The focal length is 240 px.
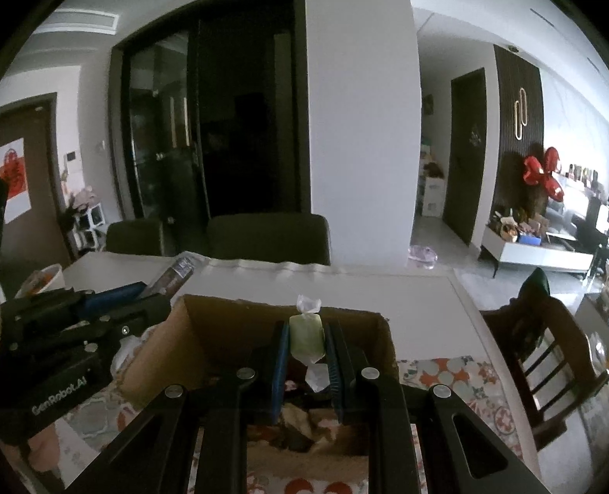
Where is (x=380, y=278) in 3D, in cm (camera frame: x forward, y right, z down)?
(54.8, 18.0, 7.3)

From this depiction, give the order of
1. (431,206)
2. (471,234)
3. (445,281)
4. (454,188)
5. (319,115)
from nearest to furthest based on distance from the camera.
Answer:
(445,281)
(319,115)
(471,234)
(454,188)
(431,206)

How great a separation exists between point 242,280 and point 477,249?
2.54m

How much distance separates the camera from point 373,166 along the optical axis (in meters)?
1.20

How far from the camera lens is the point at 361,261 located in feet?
4.79

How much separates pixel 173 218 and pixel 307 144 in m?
1.17

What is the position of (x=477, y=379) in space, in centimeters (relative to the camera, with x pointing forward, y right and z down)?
(26.5, 27.8, 20.8)

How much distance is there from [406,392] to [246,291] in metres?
0.49

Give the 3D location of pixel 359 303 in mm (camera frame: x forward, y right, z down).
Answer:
(470, 113, 115)

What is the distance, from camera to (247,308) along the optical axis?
0.807 feet

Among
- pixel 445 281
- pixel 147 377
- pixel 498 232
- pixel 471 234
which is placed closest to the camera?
pixel 147 377

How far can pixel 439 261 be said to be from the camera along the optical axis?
2040 mm

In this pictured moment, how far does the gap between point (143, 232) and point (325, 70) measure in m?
1.14

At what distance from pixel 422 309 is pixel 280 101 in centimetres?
136.2

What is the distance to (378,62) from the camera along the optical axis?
0.94 m

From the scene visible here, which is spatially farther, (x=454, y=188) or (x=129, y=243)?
(x=454, y=188)

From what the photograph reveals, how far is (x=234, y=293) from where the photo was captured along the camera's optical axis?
1.693 ft

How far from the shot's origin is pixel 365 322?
0.23 meters

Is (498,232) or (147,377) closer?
(147,377)

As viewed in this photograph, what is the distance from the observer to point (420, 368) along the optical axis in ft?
1.02

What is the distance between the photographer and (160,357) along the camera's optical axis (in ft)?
0.66

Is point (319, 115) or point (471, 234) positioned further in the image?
point (471, 234)

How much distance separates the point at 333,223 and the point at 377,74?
901mm
